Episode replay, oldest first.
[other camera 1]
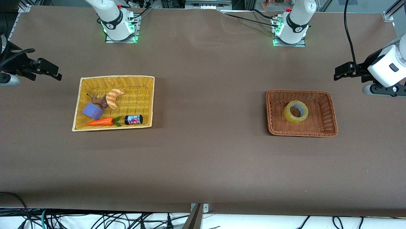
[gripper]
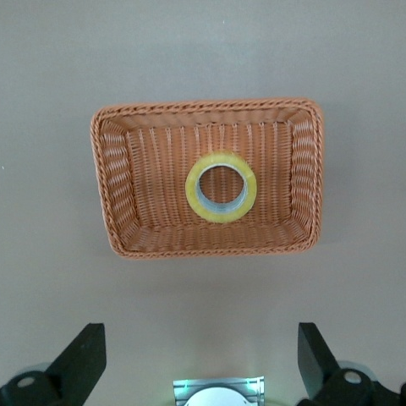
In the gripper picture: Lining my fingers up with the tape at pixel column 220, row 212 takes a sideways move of 0.6 centimeters to the right.
